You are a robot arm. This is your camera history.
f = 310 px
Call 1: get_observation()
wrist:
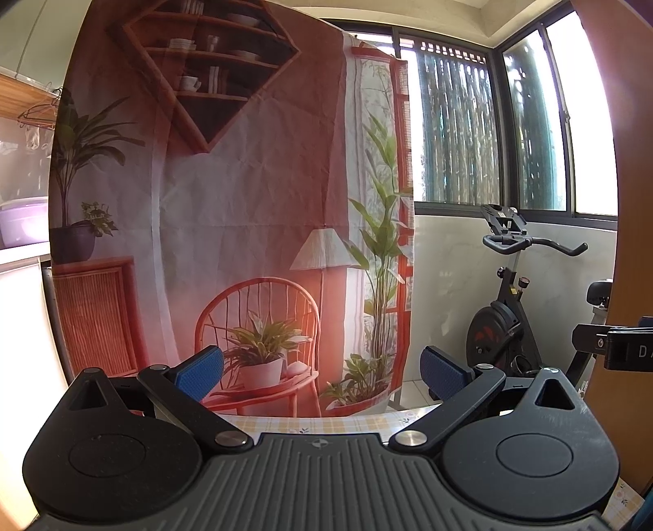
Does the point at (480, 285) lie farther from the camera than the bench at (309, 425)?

yes

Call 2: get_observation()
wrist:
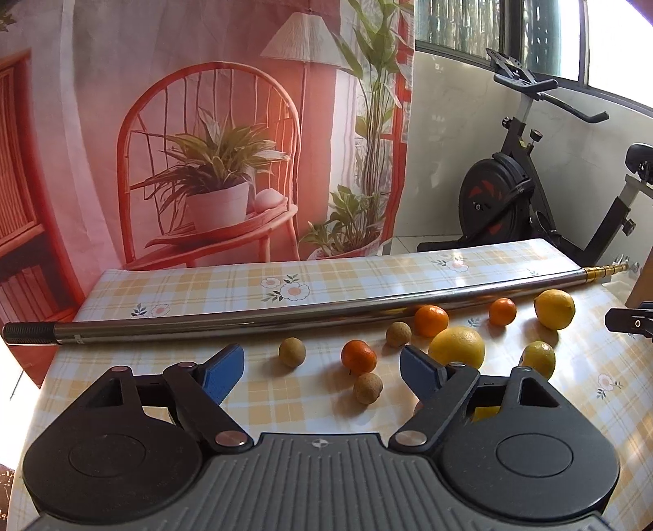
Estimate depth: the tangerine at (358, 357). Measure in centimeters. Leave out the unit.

27.9

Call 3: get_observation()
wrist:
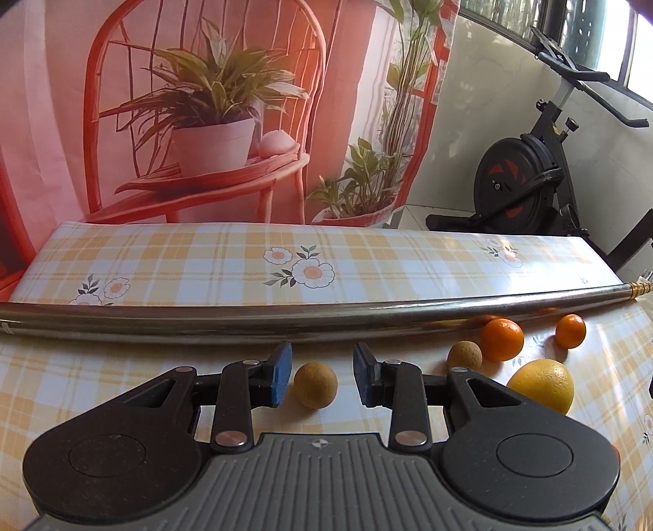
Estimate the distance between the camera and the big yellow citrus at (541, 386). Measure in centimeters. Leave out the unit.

15.4

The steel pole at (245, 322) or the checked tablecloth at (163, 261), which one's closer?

steel pole

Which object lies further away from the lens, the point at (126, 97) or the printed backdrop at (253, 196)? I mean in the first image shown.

printed backdrop at (253, 196)

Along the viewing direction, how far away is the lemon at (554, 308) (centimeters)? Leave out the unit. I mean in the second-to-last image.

31.5

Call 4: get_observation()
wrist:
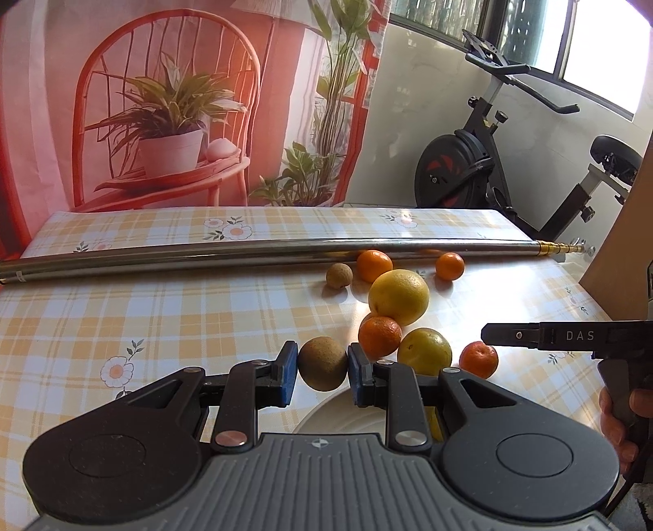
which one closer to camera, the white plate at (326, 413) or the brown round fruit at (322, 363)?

brown round fruit

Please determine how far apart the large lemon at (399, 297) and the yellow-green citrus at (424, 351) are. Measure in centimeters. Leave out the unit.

5.7

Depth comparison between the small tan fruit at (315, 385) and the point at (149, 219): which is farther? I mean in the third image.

point at (149, 219)

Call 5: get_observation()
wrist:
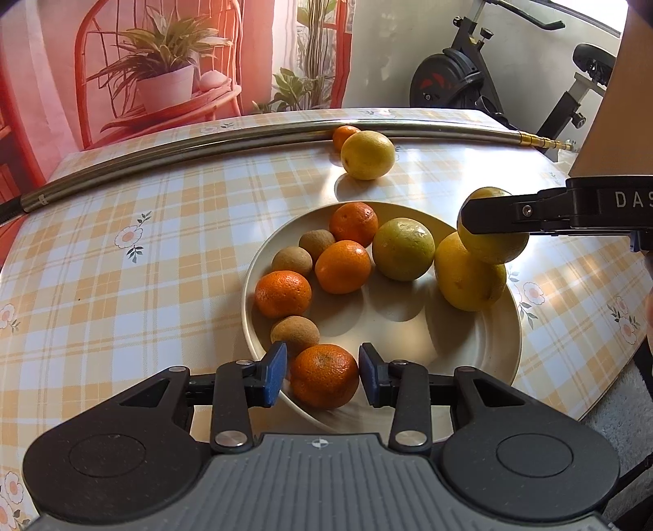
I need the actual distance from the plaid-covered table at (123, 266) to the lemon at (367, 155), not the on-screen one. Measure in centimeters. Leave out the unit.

26.0

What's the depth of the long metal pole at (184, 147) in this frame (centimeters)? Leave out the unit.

32.4

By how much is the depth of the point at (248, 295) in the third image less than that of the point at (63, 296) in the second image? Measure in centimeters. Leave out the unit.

14.8

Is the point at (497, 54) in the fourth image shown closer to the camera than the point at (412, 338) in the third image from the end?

no

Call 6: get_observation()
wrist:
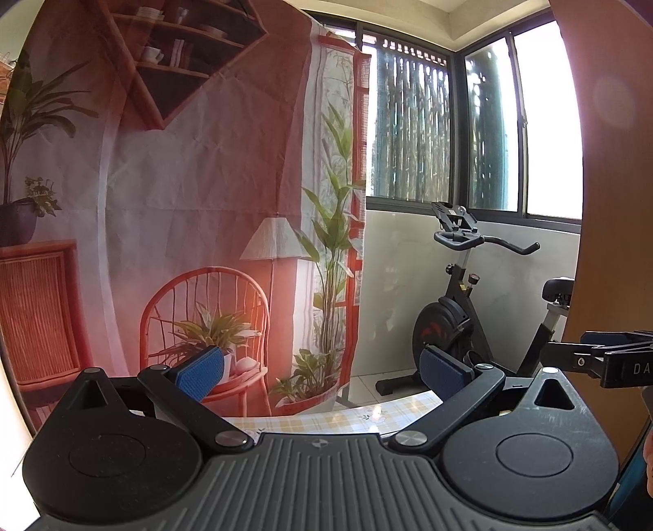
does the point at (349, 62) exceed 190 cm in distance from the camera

no

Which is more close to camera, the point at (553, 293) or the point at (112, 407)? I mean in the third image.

point at (112, 407)

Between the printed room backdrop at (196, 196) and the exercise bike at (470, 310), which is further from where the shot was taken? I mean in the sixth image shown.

exercise bike

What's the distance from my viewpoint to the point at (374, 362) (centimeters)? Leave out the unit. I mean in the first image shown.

117.9

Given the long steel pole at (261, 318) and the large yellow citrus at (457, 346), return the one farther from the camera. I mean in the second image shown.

long steel pole

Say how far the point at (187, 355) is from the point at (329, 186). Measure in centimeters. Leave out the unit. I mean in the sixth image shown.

71.5

